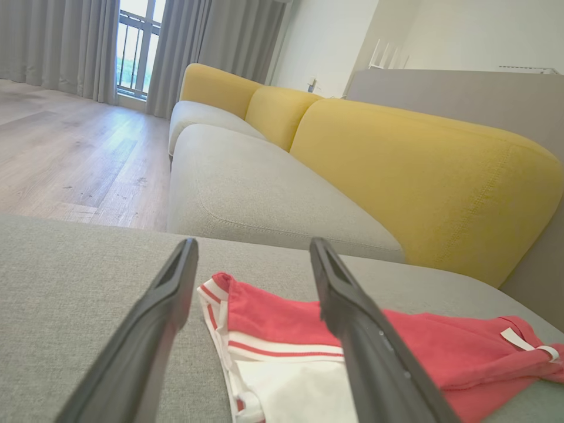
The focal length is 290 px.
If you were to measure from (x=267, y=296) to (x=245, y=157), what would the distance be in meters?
0.77

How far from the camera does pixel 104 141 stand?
1805mm

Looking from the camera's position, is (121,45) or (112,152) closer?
(112,152)

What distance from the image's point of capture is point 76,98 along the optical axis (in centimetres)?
272.2

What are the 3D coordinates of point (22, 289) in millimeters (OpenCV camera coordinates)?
(-200, 60, 196)

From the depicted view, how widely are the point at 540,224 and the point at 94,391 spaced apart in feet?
3.32

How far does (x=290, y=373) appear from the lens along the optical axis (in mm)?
184

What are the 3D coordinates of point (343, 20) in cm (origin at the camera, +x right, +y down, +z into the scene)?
(41.1, -129.4, 201.9)

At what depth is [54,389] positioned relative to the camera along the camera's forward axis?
0.473 feet

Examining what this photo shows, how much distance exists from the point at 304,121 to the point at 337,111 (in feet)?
0.92

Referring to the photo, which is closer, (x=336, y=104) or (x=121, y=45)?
(x=336, y=104)

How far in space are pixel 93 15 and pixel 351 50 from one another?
262.2 cm

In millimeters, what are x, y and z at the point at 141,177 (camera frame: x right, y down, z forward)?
(-742, -181, 1462)

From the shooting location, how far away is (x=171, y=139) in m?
1.65

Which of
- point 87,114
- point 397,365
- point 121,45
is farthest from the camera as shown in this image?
point 121,45

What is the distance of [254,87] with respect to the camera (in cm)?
260.2

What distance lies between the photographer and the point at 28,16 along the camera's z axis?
2486 millimetres

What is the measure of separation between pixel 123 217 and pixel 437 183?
1.05 m

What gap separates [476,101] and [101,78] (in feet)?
10.94

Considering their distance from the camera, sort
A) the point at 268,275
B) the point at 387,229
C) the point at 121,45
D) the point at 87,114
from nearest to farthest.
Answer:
the point at 268,275
the point at 387,229
the point at 87,114
the point at 121,45

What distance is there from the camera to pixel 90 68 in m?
2.84

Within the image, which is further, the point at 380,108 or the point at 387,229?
the point at 380,108

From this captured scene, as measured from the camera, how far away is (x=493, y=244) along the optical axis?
0.76 meters
